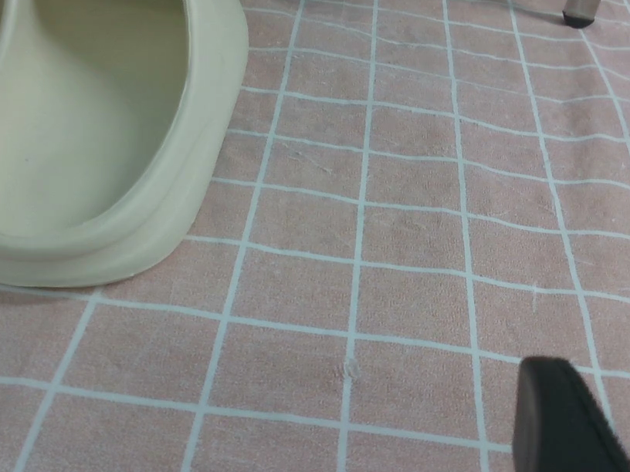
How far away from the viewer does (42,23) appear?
13.37 inches

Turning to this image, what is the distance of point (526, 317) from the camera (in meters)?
0.274

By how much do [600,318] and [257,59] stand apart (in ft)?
0.780

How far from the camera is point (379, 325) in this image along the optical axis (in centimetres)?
26.9

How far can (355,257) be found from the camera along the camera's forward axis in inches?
11.63

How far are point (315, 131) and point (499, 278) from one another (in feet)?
0.413

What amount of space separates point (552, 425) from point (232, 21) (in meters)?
0.301

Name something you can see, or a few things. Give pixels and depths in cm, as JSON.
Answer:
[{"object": "cream slide", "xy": [86, 127], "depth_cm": 32.9}]

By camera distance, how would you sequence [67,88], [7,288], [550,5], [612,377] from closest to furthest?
1. [612,377]
2. [7,288]
3. [67,88]
4. [550,5]

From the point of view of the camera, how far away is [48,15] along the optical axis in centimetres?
34.4

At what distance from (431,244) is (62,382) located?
156 mm

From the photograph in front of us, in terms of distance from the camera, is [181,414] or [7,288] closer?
[181,414]

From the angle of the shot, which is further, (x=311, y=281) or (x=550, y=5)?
(x=550, y=5)

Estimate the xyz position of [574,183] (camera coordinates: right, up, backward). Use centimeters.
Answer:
(12.5, 2.5, -33.3)

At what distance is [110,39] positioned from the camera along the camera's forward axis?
1.179ft

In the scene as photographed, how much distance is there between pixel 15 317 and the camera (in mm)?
268

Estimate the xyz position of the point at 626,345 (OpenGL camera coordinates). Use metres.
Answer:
(0.120, -0.042, -0.265)

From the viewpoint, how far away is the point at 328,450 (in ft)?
0.758
